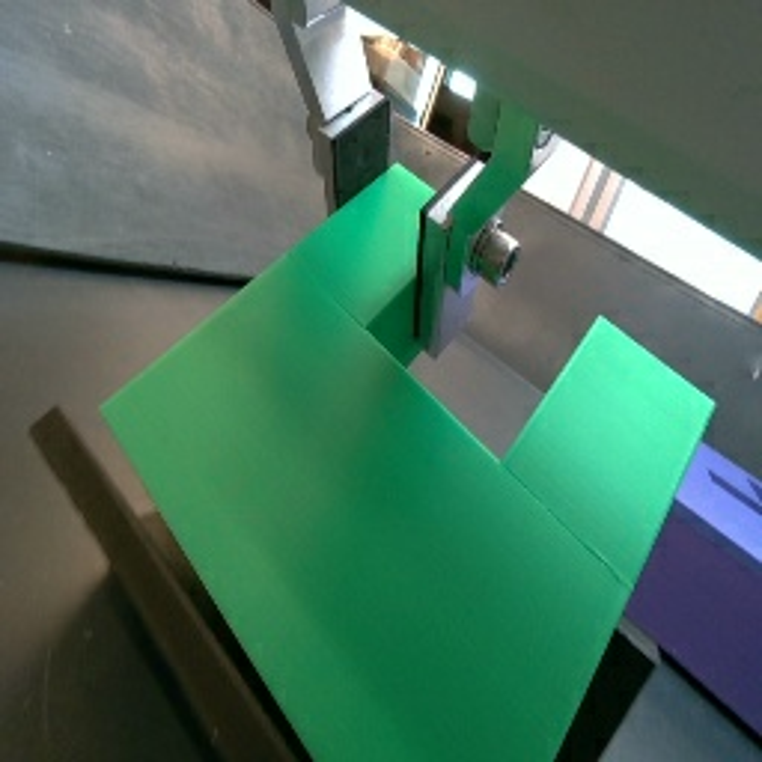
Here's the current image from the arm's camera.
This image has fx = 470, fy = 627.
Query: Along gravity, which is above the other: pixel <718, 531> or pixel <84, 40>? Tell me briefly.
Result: Of pixel <718, 531> and pixel <84, 40>, pixel <84, 40> is higher.
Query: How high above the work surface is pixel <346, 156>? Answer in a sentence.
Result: Measured up from the work surface, pixel <346, 156> is at 9.6 centimeters.
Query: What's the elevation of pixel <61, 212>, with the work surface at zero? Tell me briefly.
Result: Pixel <61, 212> is 1.9 centimeters above the work surface.
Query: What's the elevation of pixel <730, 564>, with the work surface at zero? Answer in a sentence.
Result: Measured up from the work surface, pixel <730, 564> is at 4.6 centimeters.
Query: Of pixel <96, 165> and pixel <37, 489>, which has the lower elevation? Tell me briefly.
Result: The one that's lower is pixel <37, 489>.
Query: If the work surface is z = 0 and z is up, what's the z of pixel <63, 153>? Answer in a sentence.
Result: Measured up from the work surface, pixel <63, 153> is at 3.7 centimeters.
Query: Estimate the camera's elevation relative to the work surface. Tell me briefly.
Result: The lens's height over the work surface is 9.9 centimeters.
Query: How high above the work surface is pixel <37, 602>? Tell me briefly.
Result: Pixel <37, 602> is 0.0 centimeters above the work surface.
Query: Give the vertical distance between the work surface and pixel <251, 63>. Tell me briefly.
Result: Pixel <251, 63> is 10.9 centimeters above the work surface.
